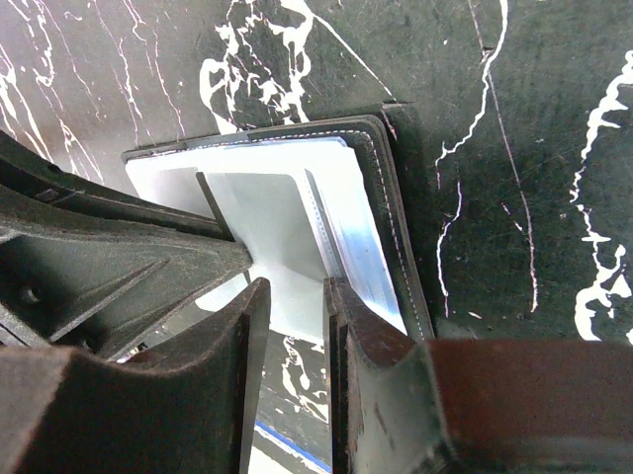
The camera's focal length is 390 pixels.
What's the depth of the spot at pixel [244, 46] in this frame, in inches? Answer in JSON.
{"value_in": 5.1}

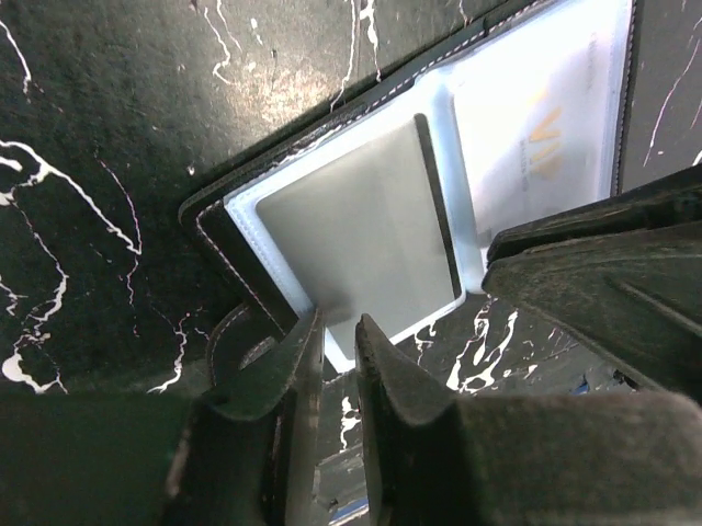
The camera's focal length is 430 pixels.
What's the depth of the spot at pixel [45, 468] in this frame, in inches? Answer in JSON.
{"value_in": 1.2}

